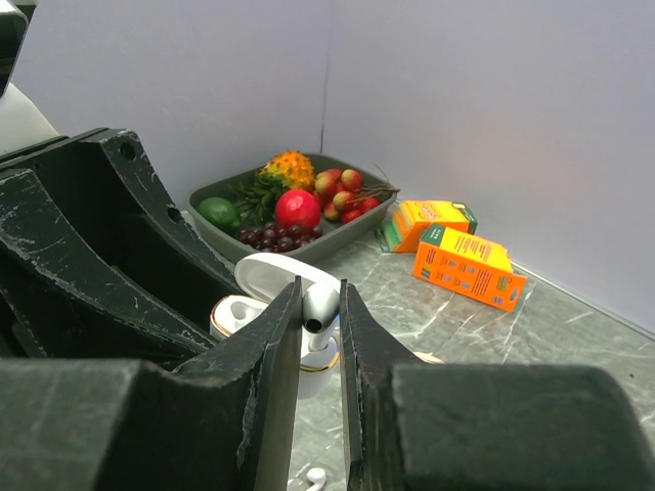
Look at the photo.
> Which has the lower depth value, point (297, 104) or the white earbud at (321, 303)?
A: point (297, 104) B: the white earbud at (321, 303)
B
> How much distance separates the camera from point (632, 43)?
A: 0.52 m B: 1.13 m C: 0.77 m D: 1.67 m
A
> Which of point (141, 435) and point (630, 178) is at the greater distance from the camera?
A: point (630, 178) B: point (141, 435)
A
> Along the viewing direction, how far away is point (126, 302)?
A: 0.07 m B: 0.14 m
B
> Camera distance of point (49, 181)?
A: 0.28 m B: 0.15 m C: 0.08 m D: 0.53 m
B
